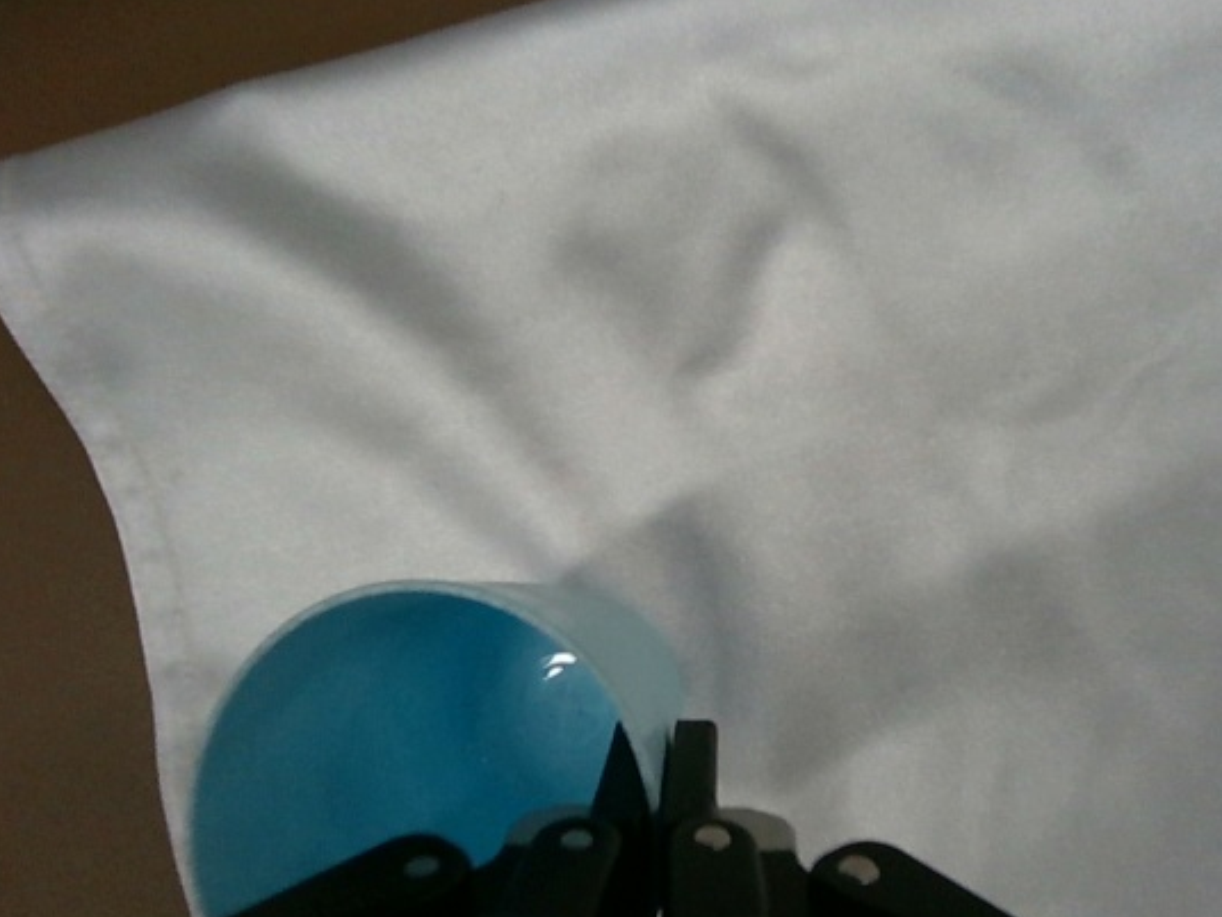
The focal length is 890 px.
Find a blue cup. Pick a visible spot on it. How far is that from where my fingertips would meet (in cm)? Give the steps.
Where the fingertips would meet: pixel (665, 798), depth: about 16.4 cm
Blue cup: pixel (452, 710), depth: about 21.0 cm
Ahead = object depth - fingertip depth = 21.0 - 16.4 = 4.6 cm
Right of the fingertips: about -5.4 cm
Down from the fingertips: about -0.4 cm
Straight-line distance = sqrt(ahead^2 + right^2 + down^2) = sqrt(4.6^2 + (-5.4)^2 + (-0.4)^2) = 7.1 cm
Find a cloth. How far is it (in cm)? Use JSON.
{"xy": [924, 299], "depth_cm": 23.6}
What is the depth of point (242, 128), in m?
0.24
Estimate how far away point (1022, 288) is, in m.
0.23
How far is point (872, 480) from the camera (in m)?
0.23
